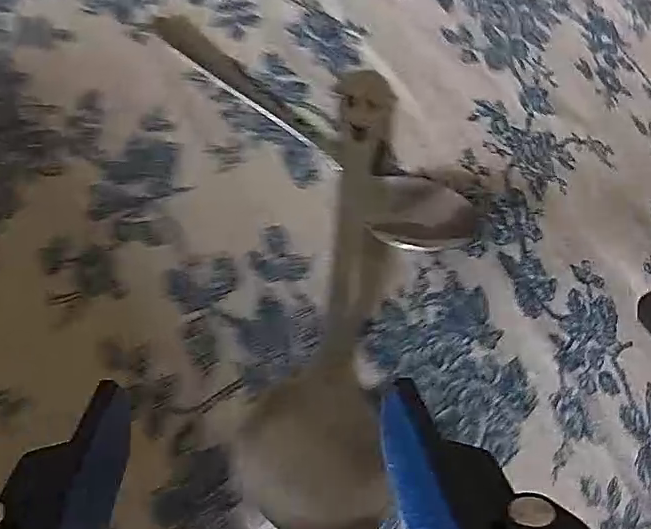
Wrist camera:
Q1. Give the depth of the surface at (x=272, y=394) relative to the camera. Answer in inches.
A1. about 6.5 in

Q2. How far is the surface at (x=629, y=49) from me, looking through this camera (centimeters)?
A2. about 26.7 cm

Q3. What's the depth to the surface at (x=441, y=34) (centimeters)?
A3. about 24.2 cm

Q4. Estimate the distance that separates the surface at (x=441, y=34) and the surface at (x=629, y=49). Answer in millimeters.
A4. about 108 mm

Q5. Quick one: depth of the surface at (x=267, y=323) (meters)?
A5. about 0.173 m

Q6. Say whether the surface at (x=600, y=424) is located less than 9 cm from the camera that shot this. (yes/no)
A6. no

